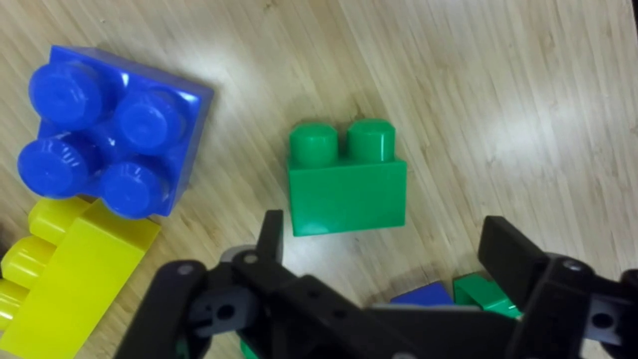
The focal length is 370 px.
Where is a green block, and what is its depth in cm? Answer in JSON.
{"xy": [349, 200], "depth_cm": 19.2}
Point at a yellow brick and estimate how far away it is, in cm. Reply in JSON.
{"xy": [79, 284], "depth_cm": 19.0}
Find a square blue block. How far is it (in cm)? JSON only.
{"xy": [111, 129], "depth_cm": 15.8}
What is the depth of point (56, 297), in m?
0.190
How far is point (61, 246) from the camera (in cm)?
18.2
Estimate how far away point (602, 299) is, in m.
0.111
